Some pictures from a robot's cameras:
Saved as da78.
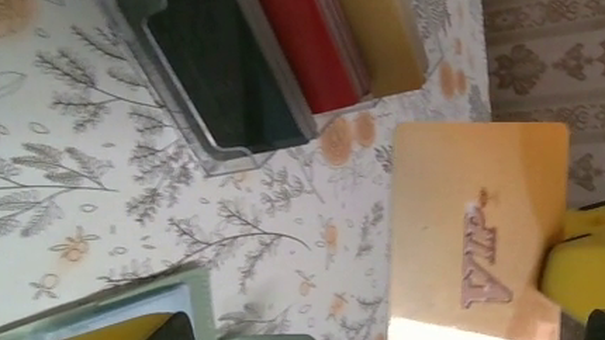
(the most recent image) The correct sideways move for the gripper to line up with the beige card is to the right.
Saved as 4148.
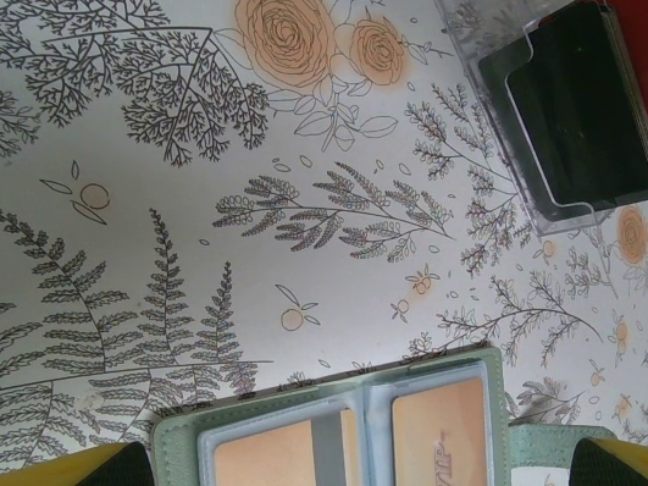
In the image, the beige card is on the right.
